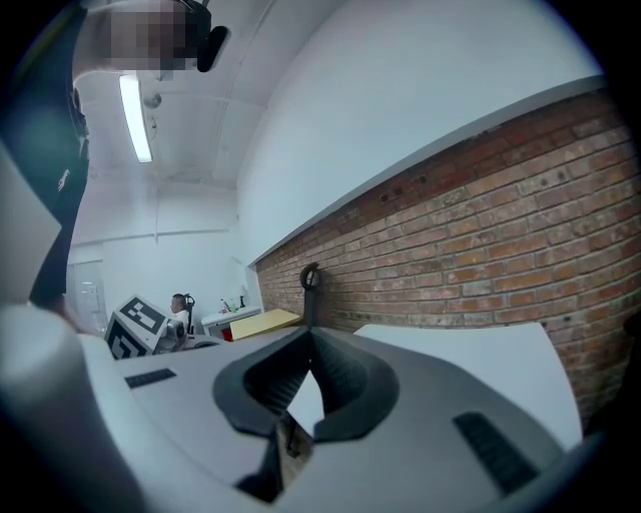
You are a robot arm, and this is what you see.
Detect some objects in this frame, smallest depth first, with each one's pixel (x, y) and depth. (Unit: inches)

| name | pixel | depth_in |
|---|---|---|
| yellow board | [276, 319] | 50.9 |
| white desk | [215, 319] | 58.0 |

